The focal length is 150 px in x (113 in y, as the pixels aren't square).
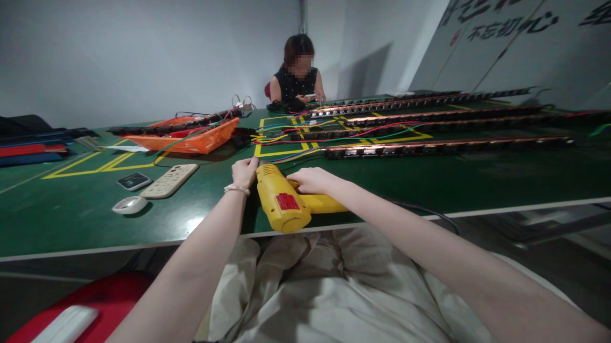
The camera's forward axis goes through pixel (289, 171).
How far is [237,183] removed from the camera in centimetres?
34.0

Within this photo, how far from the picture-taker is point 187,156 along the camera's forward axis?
578mm

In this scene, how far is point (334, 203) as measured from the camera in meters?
0.271

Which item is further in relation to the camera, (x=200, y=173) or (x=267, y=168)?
(x=200, y=173)

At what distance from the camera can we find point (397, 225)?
0.198m

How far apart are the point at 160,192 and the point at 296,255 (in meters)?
0.399

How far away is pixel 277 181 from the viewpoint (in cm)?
30.7

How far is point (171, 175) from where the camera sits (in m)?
0.456

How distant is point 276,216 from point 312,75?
1411mm

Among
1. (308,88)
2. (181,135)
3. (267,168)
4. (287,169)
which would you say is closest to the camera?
(267,168)

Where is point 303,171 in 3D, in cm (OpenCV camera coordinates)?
(2.9, 0.0, 30.9)

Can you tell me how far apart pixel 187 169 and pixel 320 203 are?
438mm

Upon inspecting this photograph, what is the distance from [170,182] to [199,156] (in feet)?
0.614

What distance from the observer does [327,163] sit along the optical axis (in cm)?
44.8

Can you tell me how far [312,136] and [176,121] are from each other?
698mm

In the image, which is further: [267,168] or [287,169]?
[287,169]

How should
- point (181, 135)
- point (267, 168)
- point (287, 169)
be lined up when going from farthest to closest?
point (181, 135) > point (287, 169) > point (267, 168)

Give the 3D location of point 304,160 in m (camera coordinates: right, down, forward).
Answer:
(0.048, -0.049, 0.476)

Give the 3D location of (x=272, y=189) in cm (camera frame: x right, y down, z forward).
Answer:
(-3.0, 4.3, 28.2)

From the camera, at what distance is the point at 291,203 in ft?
0.777

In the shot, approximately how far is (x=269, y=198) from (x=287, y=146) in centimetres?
36.8

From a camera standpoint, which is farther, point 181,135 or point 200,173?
point 181,135

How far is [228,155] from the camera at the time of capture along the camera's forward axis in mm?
560
